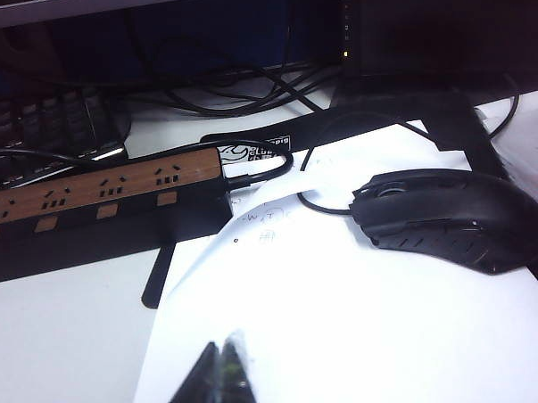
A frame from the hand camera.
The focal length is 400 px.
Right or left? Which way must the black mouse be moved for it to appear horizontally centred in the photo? left
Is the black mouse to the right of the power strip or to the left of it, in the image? right
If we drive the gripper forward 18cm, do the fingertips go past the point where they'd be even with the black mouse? yes
